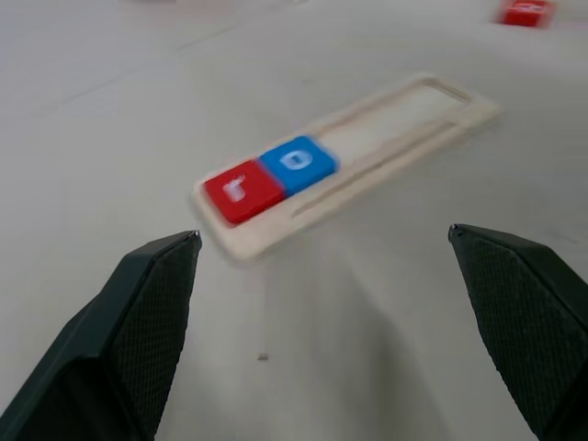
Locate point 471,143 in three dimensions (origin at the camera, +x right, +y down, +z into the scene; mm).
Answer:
(93, -41, 191)

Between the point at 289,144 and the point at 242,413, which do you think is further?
the point at 289,144

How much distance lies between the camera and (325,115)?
22.0 centimetres

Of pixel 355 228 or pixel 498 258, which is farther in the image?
pixel 355 228

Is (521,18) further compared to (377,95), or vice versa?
(521,18)

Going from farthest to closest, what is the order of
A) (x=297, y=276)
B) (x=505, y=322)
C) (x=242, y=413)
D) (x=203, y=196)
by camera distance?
(x=203, y=196) → (x=297, y=276) → (x=242, y=413) → (x=505, y=322)

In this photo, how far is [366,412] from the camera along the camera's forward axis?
0.370 feet

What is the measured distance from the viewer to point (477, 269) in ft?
0.293

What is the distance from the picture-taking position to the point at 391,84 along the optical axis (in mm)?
233

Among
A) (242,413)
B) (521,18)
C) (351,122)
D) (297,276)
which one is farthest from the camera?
(521,18)

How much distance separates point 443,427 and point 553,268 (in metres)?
0.064

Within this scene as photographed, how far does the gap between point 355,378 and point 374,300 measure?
30 millimetres

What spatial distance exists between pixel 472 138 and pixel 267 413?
0.169m

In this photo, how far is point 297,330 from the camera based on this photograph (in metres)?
0.133

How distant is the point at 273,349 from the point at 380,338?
1.51 inches

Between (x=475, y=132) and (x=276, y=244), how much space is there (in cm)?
12.7

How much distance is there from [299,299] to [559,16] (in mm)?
308

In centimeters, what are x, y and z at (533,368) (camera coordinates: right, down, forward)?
(4.5, 2.8, 6.8)

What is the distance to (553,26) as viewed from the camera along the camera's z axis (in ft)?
0.880

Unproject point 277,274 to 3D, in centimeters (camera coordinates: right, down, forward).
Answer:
(-0.8, 2.3, 15.1)

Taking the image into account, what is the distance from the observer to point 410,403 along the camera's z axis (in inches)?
4.41

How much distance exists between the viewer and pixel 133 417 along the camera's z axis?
0.204ft

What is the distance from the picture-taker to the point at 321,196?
174 mm
